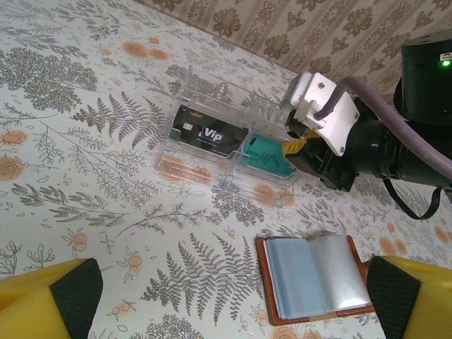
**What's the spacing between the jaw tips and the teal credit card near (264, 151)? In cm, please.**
around 28.9 cm

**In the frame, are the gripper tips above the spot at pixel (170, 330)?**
yes

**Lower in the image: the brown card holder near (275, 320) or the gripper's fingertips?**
the brown card holder near (275, 320)

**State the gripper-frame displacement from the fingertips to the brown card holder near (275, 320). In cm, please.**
5.2 cm to the right / 21.9 cm down / 13.6 cm forward

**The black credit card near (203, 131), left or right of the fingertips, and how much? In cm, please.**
3.5 cm to the left

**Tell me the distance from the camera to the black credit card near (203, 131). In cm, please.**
around 34.9 cm

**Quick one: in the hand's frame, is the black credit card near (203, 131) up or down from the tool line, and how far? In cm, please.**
3.6 cm down

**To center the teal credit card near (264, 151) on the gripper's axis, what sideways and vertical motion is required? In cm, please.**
4.6 cm to the right / 6.8 cm down

